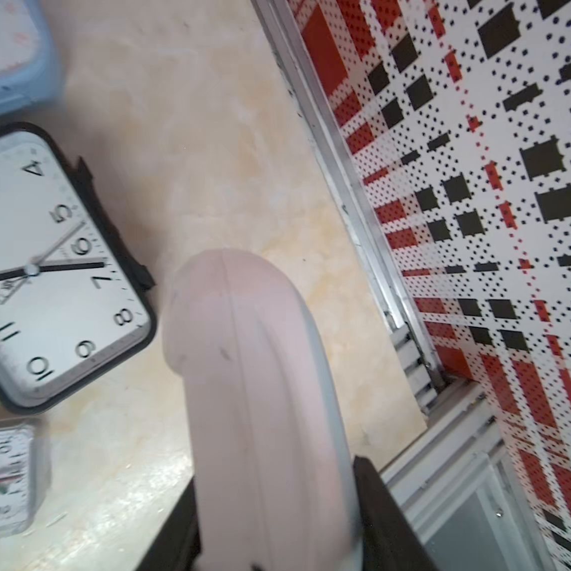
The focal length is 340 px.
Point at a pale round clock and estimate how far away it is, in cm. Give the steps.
Position in the image: (258, 390)
Endpoints: (190, 435), (341, 419)
Size in the image = sqrt((341 - 190)^2 + (435 - 419)^2) = 152 px
Real size: about 3.3 cm
Depth = focal length * real size / size in the image = 340 * 3.3 / 152 = 7.4 cm
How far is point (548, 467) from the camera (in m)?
0.329
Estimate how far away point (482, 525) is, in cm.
37.4
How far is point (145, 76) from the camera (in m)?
0.260
